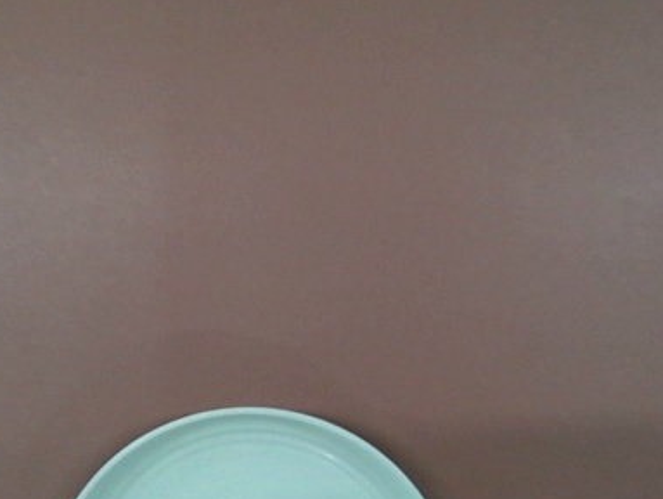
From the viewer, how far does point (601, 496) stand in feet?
1.103

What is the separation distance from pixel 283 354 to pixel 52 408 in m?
0.122

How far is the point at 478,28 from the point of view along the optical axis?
35.3 cm

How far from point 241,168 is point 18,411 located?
0.559 ft

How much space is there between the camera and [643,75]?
13.95 inches

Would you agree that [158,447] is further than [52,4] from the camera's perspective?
No

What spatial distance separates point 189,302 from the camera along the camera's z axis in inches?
13.27

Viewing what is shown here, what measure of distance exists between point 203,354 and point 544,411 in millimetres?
174

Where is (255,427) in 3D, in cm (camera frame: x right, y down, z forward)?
(-3.7, 8.7, 32.1)

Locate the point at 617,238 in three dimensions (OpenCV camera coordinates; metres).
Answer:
(0.143, -0.005, 0.347)

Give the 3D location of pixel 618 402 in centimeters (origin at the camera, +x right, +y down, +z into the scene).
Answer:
(14.4, 7.7, 34.0)

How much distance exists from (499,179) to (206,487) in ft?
0.702

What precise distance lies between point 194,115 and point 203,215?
0.052 m

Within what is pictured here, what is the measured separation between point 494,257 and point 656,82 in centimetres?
12.0

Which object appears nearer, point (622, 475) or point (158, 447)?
point (158, 447)

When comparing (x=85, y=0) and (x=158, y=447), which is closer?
(x=158, y=447)

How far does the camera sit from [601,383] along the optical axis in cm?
34.1

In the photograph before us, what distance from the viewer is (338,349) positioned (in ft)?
1.108

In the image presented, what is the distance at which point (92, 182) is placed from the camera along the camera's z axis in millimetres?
340

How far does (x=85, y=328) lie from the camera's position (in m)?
0.334

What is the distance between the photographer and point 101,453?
330 millimetres
